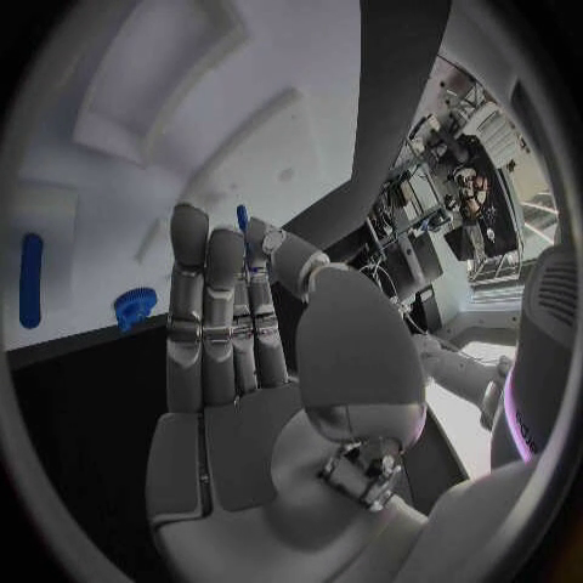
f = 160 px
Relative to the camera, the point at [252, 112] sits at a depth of 7.6 centimeters.
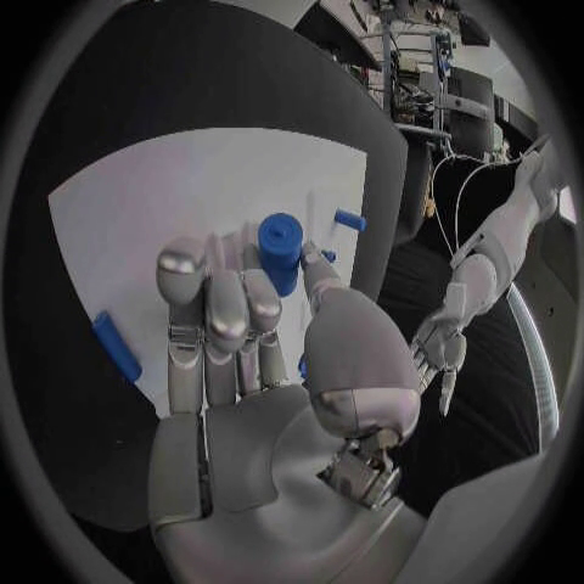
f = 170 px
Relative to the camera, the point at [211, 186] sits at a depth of 10.3 centimeters.
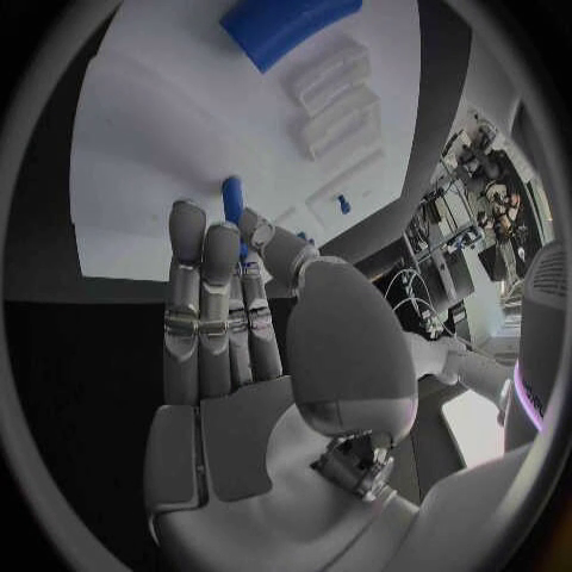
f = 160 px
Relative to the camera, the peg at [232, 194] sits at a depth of 11.4 centimeters.
